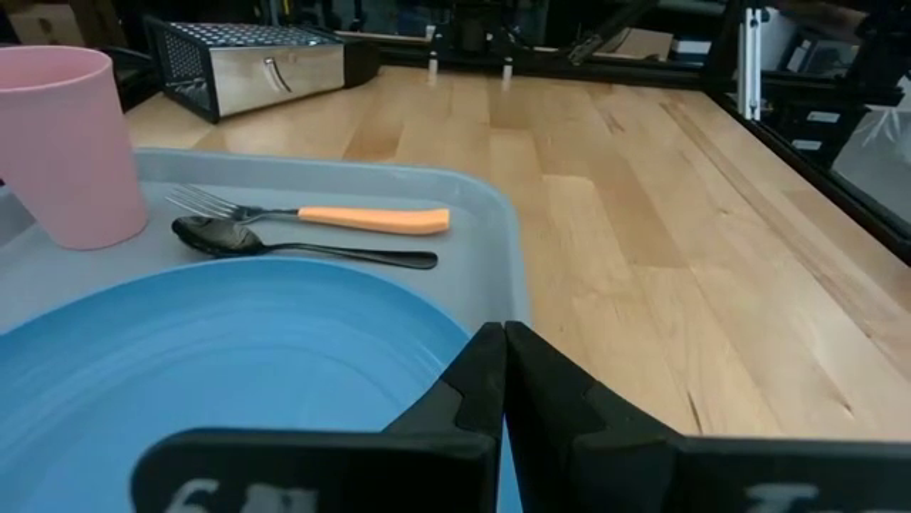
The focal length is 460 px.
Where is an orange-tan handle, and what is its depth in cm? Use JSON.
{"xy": [393, 221], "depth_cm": 33.8}
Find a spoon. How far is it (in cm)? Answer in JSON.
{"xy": [219, 237], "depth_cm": 29.9}
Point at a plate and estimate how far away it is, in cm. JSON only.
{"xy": [245, 342], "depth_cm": 24.4}
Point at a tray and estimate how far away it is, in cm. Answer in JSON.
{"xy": [49, 275], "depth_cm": 27.4}
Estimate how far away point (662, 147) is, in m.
0.514
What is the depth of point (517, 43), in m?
0.674
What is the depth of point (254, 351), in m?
0.240
